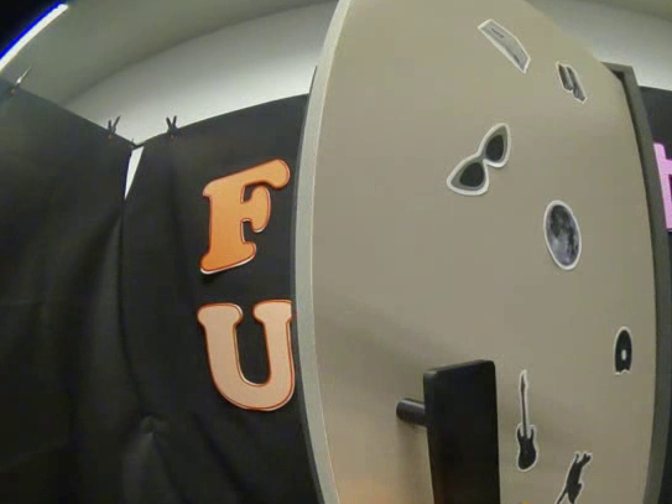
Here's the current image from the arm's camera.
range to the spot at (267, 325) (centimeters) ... 93.0
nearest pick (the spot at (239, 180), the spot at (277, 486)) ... spot at (277, 486)
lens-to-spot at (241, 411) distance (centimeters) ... 91.6
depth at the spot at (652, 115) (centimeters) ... 81.6
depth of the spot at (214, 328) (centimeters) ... 98.6
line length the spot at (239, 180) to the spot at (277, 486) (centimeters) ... 89.2
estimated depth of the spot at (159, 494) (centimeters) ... 87.4
